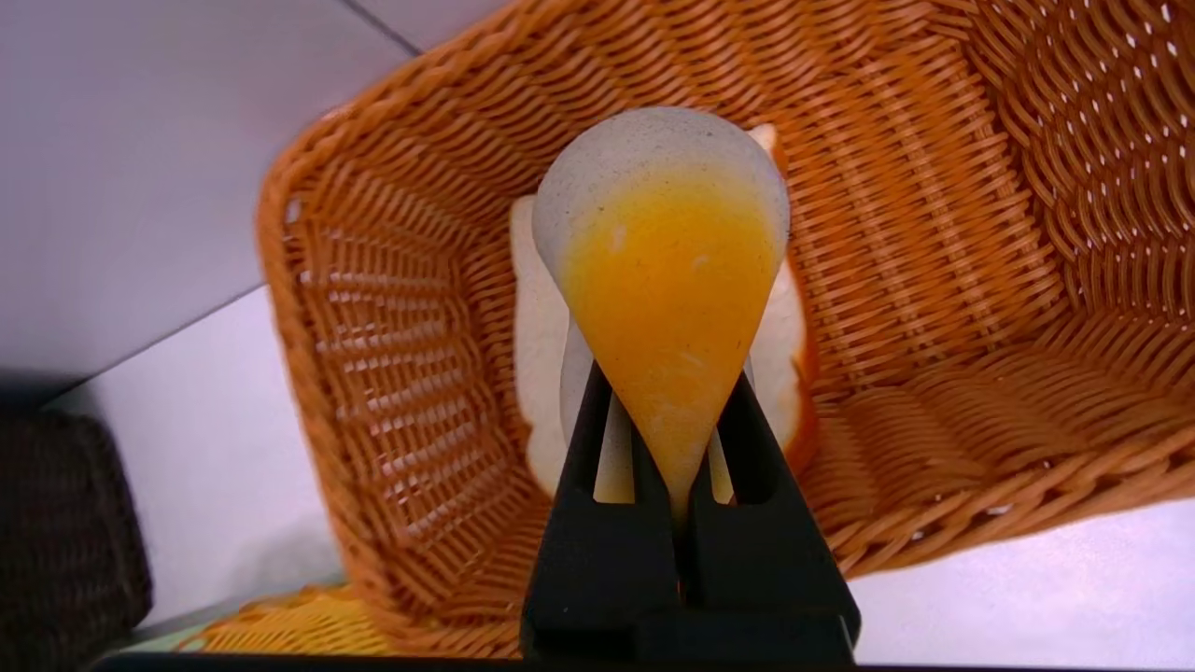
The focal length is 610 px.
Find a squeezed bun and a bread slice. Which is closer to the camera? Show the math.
Squeezed bun: pixel (667, 272), depth ≈ 8.4 cm
Bread slice: pixel (537, 373), depth ≈ 21.5 cm
Compare the depths: 8.4 < 21.5
Closer: squeezed bun
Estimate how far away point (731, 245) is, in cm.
8.5
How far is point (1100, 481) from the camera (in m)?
0.142
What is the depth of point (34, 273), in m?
0.255
